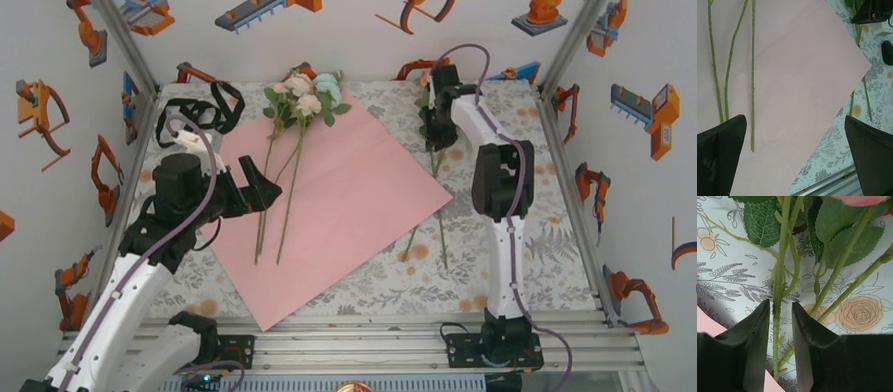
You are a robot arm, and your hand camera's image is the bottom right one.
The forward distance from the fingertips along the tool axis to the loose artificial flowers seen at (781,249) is 1.2 centimeters.
